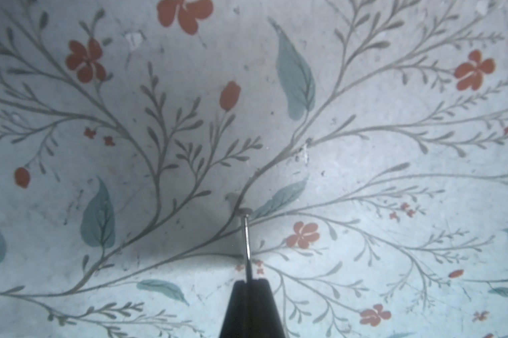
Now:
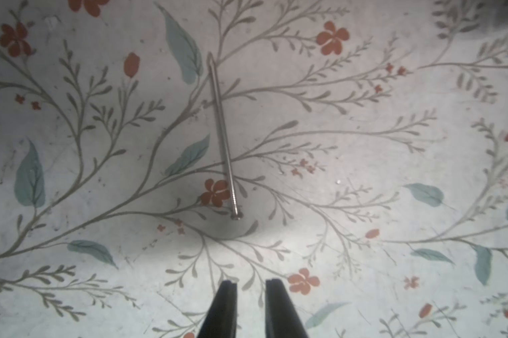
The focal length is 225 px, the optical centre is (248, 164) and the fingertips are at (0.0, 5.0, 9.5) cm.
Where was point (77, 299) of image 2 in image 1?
[143, 331]
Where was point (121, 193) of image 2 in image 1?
[200, 234]
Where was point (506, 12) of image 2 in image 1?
out of view
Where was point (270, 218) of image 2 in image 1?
[356, 259]
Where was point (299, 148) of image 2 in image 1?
[404, 192]
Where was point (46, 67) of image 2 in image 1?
[125, 96]
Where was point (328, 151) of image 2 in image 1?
[434, 195]
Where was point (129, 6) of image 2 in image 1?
[235, 23]
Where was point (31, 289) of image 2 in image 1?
[96, 323]
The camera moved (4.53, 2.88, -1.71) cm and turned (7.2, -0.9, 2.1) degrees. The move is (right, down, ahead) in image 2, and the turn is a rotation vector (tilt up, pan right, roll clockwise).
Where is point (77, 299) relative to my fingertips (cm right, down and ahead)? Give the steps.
Same point in image 1: (143, 331)
Lens distortion: small
Without the rotation = (143, 331) rotated by (-7.2, 0.9, -2.1) degrees = (143, 382)
Disparity in y = 382 - 299 = 83 px
Pixels from centre = 382 - 164 = 218 px
Depth = (focal length * move down - pixels from centre * move ahead) / disparity = (225 * 2.88 - 218 * (-1.71)) / 83 = (648 - (-372.78)) / 83 = 1020.78 / 83 = 12.3 cm
Right of the camera ≈ -9.3 cm
Down from the camera ≈ 6.9 cm
Offset = (right, down, depth) - fingertips = (-9.3, 6.9, 12.3) - (0.0, 5.0, 9.5) = (-9.3, 1.9, 2.8) cm
Between the fingers? no
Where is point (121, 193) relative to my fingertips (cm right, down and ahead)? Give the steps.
Same point in image 1: (200, 234)
Lens distortion: small
Without the rotation = (200, 234) rotated by (-7.2, 0.9, -2.1) degrees = (205, 268)
Disparity in x = 205 - 121 = 84 px
Pixels from centre = 205 - 248 = -43 px
Depth = (focal length * move right - pixels from centre * move ahead) / disparity = (225 * 4.53 - (-43) * (-1.71)) / 84 = (1019.25 - 73.53) / 84 = 945.72 / 84 = 11.3 cm
Right of the camera = (x - centre x) * depth / focal length = (121 - 248) * 11.3 / 225 = -6.4 cm
Down from the camera = (y - centre y) * depth / focal length = (193 - 164) * 11.3 / 225 = 1.5 cm
Offset = (right, down, depth) - fingertips = (-6.4, 1.5, 11.3) - (0.0, 5.0, 9.5) = (-6.4, -3.5, 1.8) cm
Between the fingers? no
